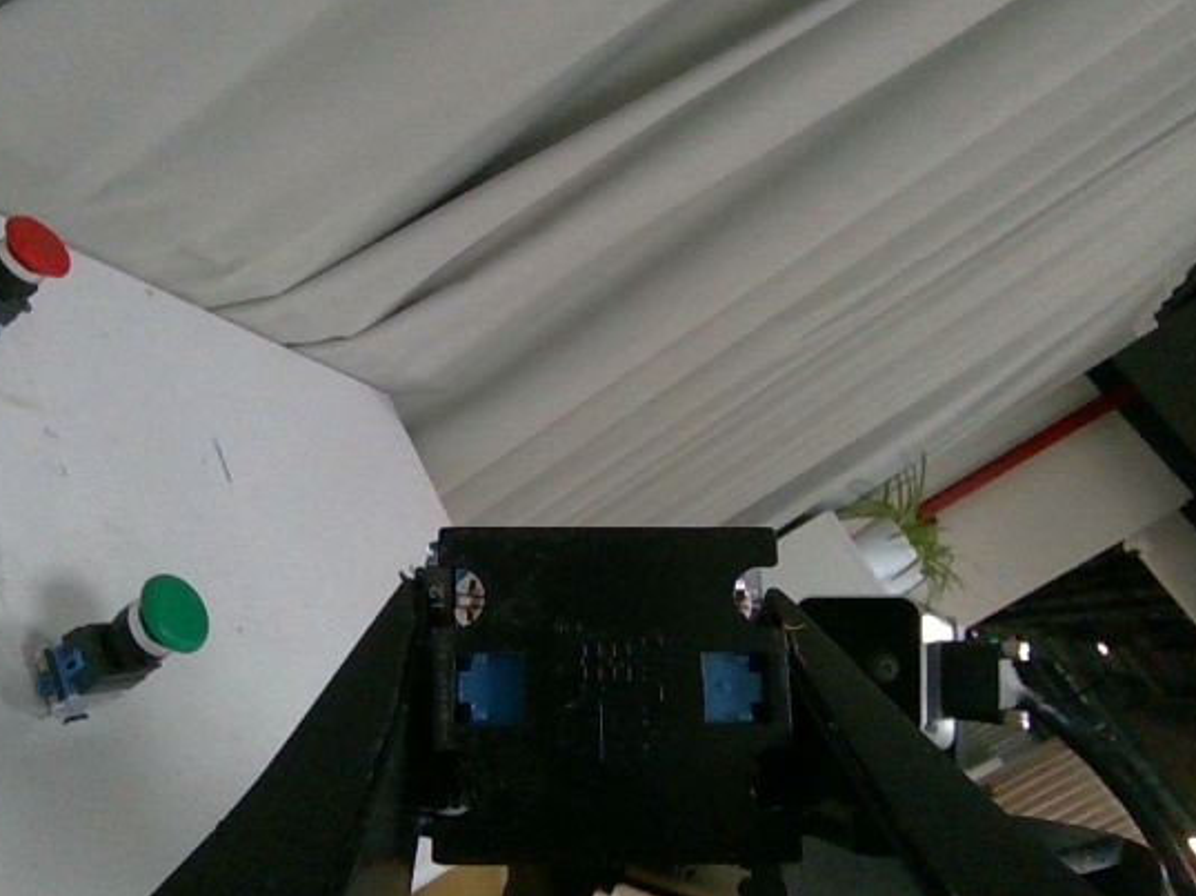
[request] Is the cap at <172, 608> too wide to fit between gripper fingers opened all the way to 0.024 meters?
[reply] Yep
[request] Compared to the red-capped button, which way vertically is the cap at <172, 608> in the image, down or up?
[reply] Down
